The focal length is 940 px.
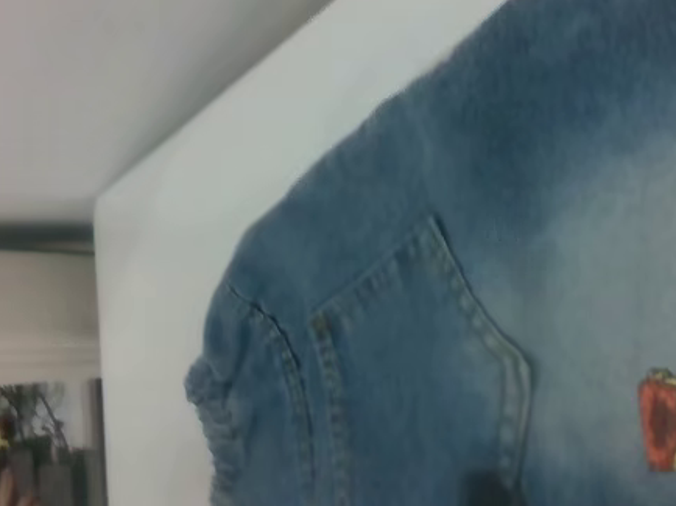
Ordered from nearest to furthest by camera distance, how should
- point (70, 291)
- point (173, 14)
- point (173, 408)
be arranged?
1. point (173, 14)
2. point (173, 408)
3. point (70, 291)

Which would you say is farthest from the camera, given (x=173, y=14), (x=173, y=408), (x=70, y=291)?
(x=70, y=291)

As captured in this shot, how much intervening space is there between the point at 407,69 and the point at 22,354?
69.1cm

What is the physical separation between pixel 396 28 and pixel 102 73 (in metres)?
0.242

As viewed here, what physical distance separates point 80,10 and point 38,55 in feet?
0.216

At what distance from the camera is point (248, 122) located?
1.819 feet

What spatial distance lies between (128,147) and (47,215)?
0.732 feet

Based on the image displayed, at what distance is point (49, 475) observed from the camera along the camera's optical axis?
185.9cm

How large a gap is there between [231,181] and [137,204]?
219 millimetres

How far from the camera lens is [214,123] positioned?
60.7 centimetres

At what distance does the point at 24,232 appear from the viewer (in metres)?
0.971

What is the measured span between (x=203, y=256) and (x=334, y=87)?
21.6 cm

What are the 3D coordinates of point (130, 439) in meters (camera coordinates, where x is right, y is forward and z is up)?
(-0.180, 0.826, -0.162)

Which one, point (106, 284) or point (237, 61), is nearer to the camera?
point (237, 61)

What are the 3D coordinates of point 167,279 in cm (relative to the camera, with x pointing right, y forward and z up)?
(-12.7, 71.1, -2.0)

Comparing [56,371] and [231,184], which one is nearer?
[231,184]

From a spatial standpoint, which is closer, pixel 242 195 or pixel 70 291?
pixel 242 195

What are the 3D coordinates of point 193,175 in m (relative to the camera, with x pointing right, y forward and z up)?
(-0.097, 0.646, 0.052)

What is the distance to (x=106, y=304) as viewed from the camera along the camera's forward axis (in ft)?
2.931

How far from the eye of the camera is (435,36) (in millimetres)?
377

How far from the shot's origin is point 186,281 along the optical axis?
0.672 meters

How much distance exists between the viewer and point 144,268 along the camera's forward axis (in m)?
0.768

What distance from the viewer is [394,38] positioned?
404 millimetres
